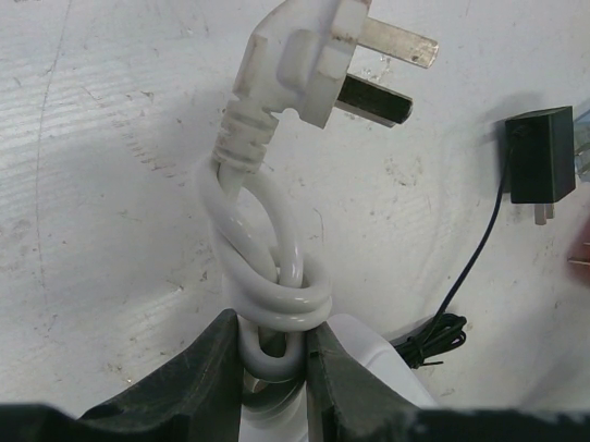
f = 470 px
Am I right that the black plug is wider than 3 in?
no
